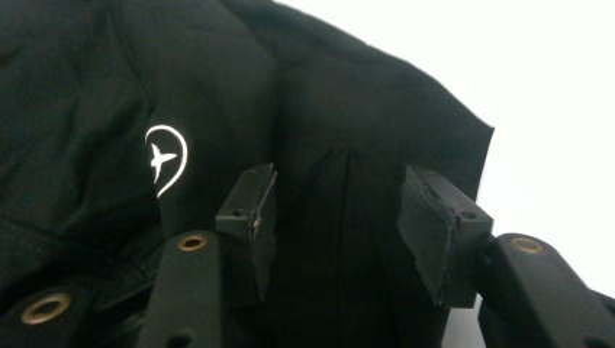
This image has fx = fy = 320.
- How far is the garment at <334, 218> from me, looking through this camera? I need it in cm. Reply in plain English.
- The garment at <334, 218> appears at a camera distance of 14.1 cm.
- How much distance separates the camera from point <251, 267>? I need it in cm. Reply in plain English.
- The camera is separated from point <251, 267> by 7.4 cm.
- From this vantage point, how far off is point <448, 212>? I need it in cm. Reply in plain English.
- The estimated depth of point <448, 212> from the camera is 7.5 cm.
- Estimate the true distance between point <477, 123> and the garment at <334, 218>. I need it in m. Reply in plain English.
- The direct distance between point <477, 123> and the garment at <334, 218> works out to 0.075 m.
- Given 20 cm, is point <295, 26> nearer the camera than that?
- Yes.
